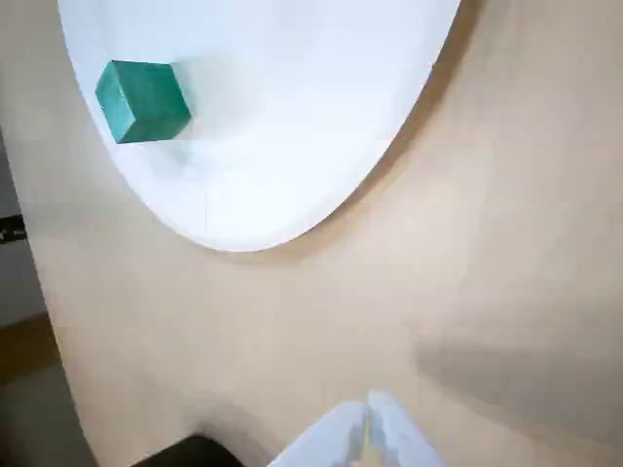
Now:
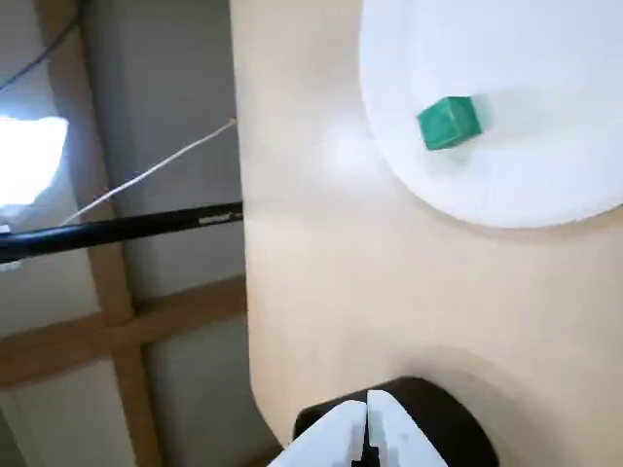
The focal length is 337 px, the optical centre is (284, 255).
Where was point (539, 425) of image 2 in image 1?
out of view
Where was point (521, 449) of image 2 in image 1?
out of view
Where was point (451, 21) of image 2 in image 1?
out of view
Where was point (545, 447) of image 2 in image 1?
out of view
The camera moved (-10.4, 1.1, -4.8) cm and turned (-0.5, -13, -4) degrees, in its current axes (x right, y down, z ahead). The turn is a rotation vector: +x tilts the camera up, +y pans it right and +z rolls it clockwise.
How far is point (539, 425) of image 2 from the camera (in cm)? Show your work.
Match in image 1: out of view, so can't triangulate
Depth by eye: about 18.9 cm
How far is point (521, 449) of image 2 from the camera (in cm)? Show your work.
Match in image 1: out of view, so can't triangulate
Depth by eye: about 20.0 cm
